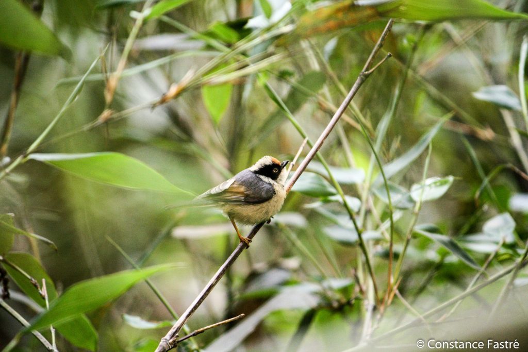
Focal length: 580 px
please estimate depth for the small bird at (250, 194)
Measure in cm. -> 48.7
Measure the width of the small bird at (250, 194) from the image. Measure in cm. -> 4.6
